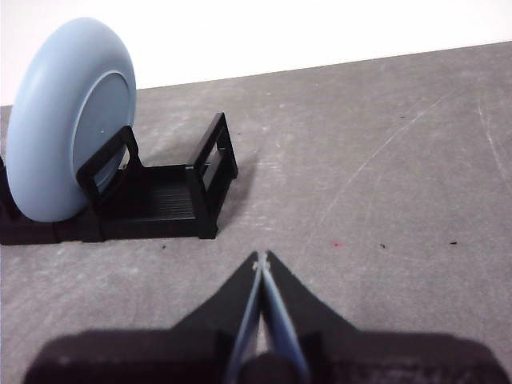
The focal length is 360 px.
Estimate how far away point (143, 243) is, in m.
0.347
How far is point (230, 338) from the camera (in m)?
0.072
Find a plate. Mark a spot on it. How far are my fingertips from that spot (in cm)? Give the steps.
Where the fingertips would meet: pixel (262, 260), depth ≈ 13.4 cm
Plate: pixel (75, 98), depth ≈ 28.5 cm
Ahead = object depth - fingertip depth = 28.5 - 13.4 = 15.1 cm
Right of the fingertips ≈ -14.7 cm
Down from the fingertips ≈ -9.9 cm
Straight-line distance = sqrt(ahead^2 + right^2 + down^2) = sqrt(15.1^2 + (-14.7)^2 + (-9.9)^2) = 23.3 cm
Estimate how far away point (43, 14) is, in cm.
74.9
